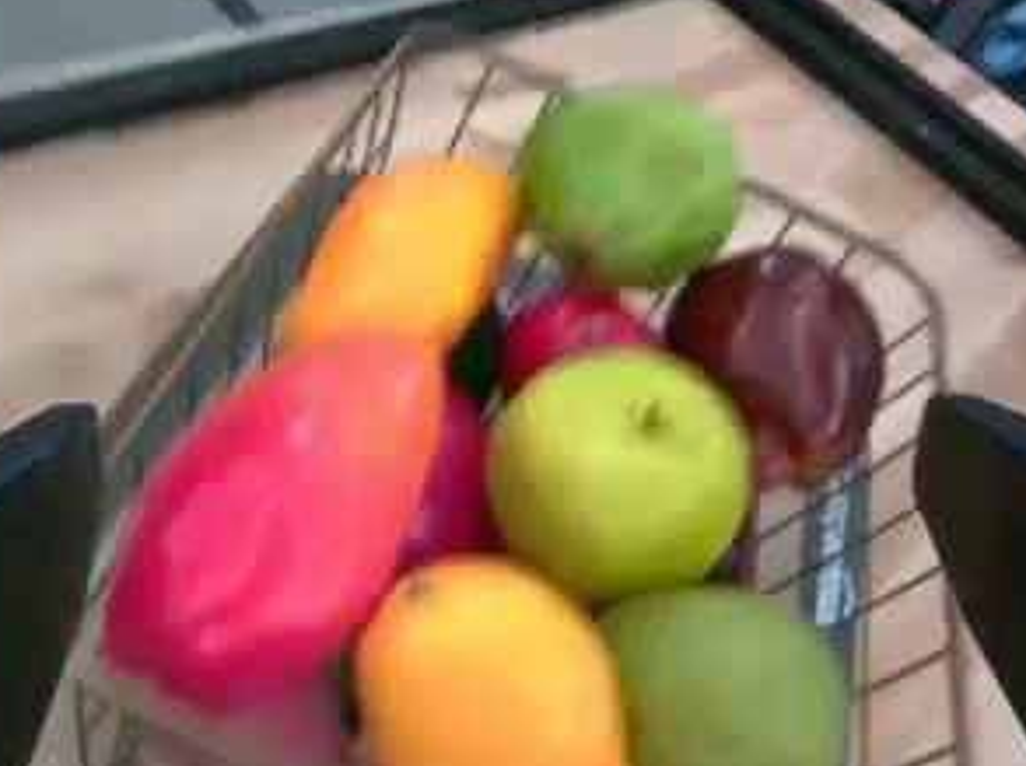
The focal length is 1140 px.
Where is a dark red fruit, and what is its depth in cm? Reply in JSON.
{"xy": [772, 327], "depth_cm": 38.2}
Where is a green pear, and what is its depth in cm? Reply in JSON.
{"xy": [733, 683], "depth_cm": 28.0}
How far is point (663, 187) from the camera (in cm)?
37.0
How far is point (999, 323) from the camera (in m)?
0.650
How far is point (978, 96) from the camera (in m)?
0.869
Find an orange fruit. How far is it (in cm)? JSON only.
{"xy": [484, 659], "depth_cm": 25.7}
